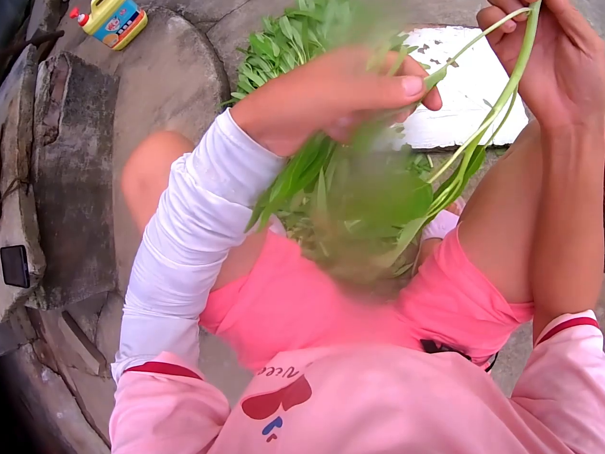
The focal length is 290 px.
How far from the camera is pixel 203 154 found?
19.0 cm

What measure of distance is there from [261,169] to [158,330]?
15.7cm

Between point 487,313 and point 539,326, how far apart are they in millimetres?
73

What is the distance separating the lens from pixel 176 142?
0.28 meters

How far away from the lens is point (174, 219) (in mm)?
206

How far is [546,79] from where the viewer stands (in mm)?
126

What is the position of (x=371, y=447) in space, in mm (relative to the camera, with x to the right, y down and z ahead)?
(40, 160, 163)

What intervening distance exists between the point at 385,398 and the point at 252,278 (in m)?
0.19

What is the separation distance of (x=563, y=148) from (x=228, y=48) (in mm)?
754

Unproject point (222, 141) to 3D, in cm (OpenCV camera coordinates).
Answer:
(-5.4, -5.5, 18.3)

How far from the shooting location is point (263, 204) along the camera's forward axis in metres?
0.22

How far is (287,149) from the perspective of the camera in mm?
206

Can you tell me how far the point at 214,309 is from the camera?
31.9 centimetres

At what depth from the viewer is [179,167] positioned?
0.642 ft

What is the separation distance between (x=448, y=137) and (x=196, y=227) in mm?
559

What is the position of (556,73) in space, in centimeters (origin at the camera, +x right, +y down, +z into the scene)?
(16.1, -10.3, 11.7)

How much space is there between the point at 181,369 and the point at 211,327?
5.21 inches

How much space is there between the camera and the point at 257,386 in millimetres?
269
